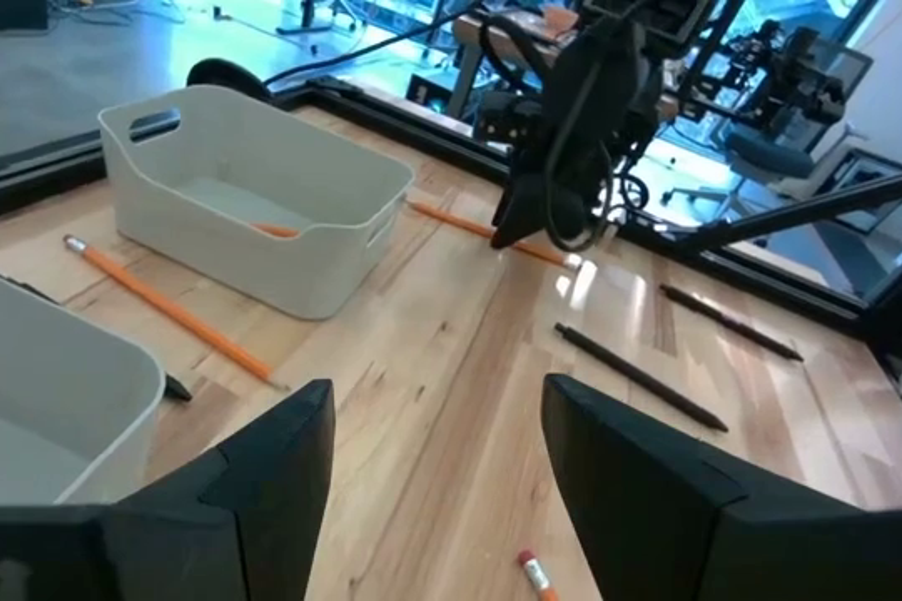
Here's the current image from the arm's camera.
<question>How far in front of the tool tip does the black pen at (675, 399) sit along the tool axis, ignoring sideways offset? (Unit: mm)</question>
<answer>Depth-wise, along the approach, the black pen at (675, 399) lies in front of the fingers by 263 millimeters.</answer>
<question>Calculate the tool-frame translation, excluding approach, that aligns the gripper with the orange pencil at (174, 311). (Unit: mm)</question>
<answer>Aligning the claw with the orange pencil at (174, 311) in gripper coordinates takes 143 millimeters left and 62 millimeters down.</answer>
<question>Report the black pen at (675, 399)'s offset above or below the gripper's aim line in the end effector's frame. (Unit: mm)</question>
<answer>The up/down move of the end effector in its own frame that lines it up with the black pen at (675, 399) is 150 millimeters down.</answer>
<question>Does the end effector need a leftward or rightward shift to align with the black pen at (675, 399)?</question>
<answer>From the hand's current position, the black pen at (675, 399) is to the right.</answer>
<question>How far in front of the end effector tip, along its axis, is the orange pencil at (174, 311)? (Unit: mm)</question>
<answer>To be level with the orange pencil at (174, 311), the gripper must still advance 217 millimeters.</answer>
